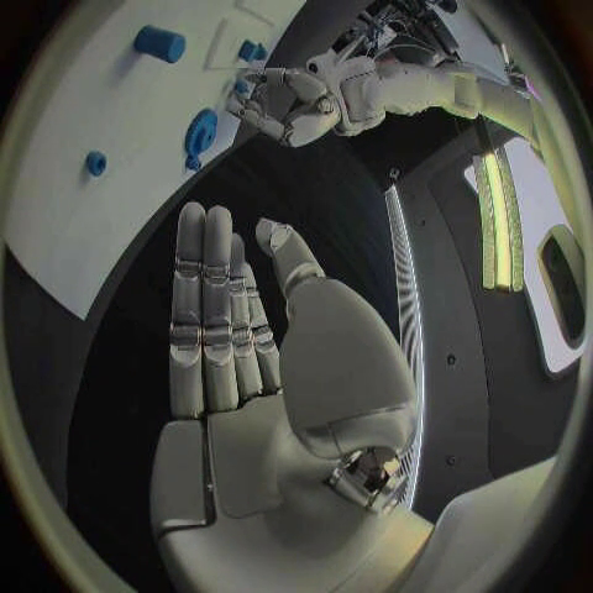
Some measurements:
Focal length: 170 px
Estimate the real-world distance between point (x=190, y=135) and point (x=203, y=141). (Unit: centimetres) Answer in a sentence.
Point (x=190, y=135) and point (x=203, y=141) sit about 2.2 cm from each other.
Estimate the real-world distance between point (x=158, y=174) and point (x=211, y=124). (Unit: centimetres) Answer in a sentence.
Point (x=158, y=174) and point (x=211, y=124) sit about 9.4 cm from each other.
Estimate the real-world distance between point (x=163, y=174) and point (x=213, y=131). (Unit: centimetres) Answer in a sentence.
Point (x=163, y=174) and point (x=213, y=131) sit about 8.8 cm from each other.
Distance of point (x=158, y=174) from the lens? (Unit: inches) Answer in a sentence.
Measured from the camera, point (x=158, y=174) is 5.8 in away.
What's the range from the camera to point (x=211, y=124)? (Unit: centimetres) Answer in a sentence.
Point (x=211, y=124) is at a depth of 17.1 cm.
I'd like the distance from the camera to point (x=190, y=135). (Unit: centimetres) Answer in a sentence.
The depth of point (x=190, y=135) is 15.5 cm.
